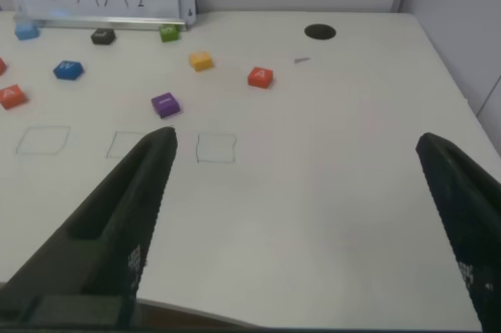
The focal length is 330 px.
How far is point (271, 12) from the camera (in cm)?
67.1
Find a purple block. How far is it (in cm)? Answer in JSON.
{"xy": [165, 102], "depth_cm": 45.6}
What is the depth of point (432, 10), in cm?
59.4
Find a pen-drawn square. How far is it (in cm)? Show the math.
Position in the image: (43, 140)
Opposite edges: (20, 140), (67, 140)
Apparent size = 67 - 20 = 47 px
Real size ~ 6.2 cm
Distance from the camera = focal length * real size / apparent size = 330 * 6.2 / 47 = 43.5 cm
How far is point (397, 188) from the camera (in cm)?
38.2
